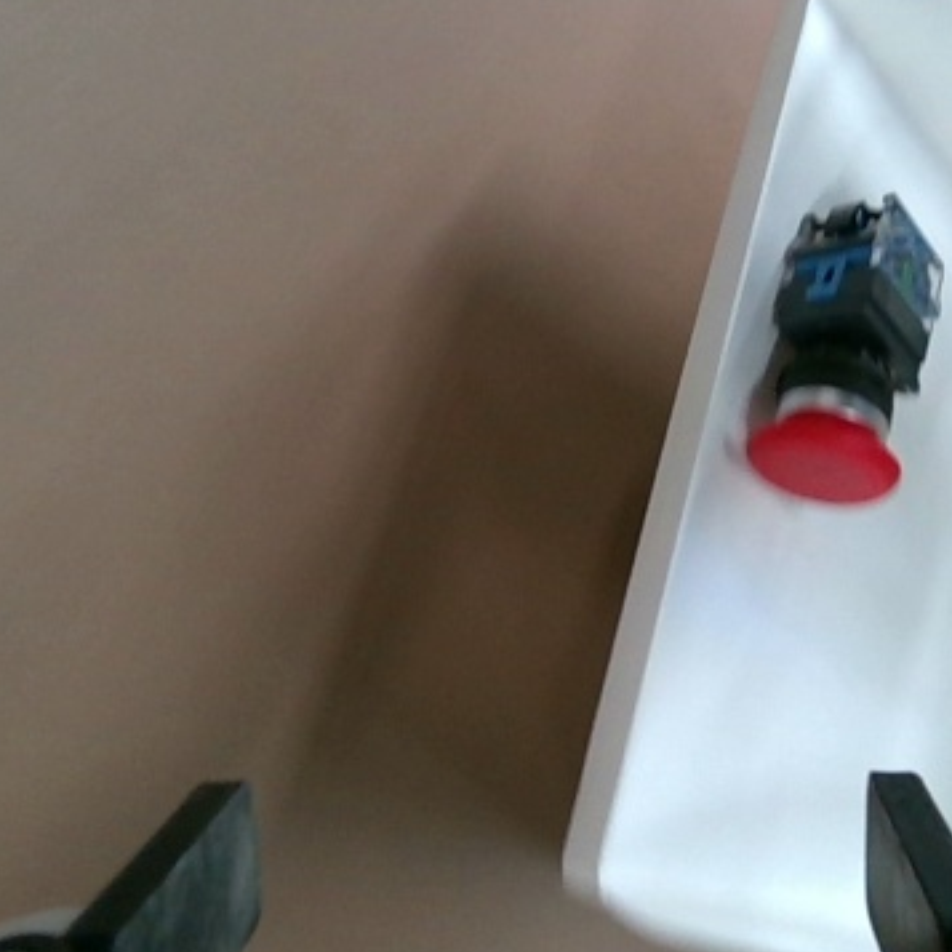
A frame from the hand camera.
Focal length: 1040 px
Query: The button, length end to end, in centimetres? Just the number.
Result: 8.4
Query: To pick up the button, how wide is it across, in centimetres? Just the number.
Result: 4.3
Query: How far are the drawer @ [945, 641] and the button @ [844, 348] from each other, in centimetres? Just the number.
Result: 12.5
